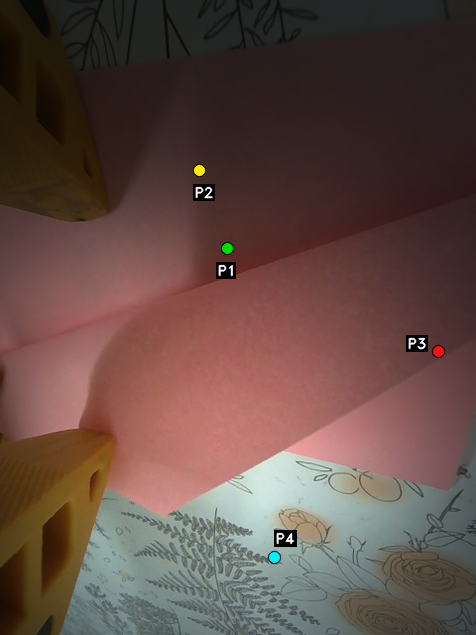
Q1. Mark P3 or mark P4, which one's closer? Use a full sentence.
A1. When mark P4 and mark P3 are compared by distance to the camera, the closer is mark P3.

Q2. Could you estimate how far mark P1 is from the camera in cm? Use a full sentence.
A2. The camera is separated from mark P1 by 8.4 cm.

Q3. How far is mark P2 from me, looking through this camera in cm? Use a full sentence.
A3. In this image, the depth of mark P2 is roughly 7.7 cm.

